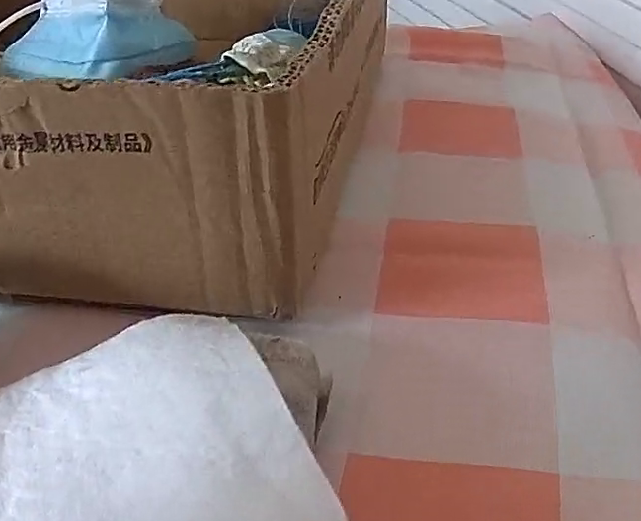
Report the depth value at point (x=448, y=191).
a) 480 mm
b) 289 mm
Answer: b
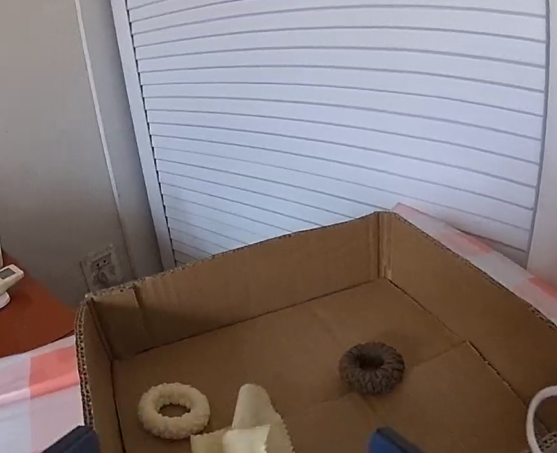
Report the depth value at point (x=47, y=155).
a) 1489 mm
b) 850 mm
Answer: b
